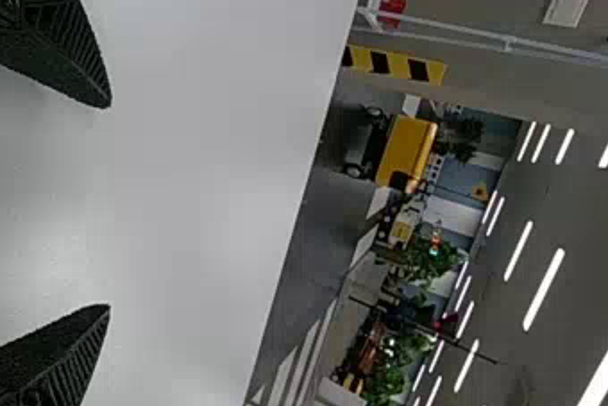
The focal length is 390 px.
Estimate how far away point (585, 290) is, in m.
4.196
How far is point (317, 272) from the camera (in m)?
4.531
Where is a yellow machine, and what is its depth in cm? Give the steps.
Pixel: (410, 131)
Edge pixels: (396, 186), (416, 120)
Span in the image = √((416 - 396)² + (186 - 120)²) = 69 px
Actual span ≈ 67.2 cm
Distance from the camera = focal length × actual span / span in the image = 390 × 67.2 / 69 = 379.8 cm
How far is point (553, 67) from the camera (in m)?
1.615
